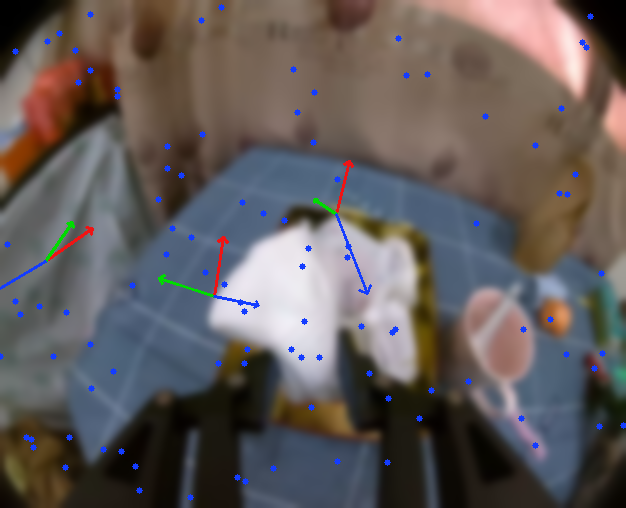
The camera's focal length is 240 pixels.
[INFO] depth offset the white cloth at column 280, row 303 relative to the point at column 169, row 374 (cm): -9.9
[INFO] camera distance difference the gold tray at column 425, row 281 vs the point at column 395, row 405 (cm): 18.0
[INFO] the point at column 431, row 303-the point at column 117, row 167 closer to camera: point at column 431, row 303
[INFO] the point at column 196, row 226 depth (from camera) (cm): 32.0
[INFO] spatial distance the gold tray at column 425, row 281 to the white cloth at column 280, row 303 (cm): 20.0
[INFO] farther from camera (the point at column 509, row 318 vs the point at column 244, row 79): point at column 244, row 79
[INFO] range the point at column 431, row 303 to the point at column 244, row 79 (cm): 50.9
